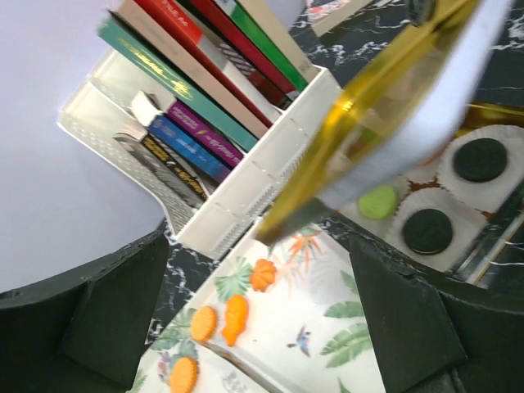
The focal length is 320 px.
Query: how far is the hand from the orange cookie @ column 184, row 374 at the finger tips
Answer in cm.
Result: 36.4 cm
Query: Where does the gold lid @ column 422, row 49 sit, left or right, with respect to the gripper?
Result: right
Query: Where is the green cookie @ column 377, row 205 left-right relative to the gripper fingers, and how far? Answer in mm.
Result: 133 mm to the right
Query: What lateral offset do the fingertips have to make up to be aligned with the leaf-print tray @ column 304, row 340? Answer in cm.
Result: 4.8 cm to the right
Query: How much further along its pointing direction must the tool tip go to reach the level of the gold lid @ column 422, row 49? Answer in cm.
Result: 13.7 cm
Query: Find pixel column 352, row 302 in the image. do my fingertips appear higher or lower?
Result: higher
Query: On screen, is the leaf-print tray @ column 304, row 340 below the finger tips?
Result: yes
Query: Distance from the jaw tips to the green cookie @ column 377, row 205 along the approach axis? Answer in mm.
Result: 153 mm
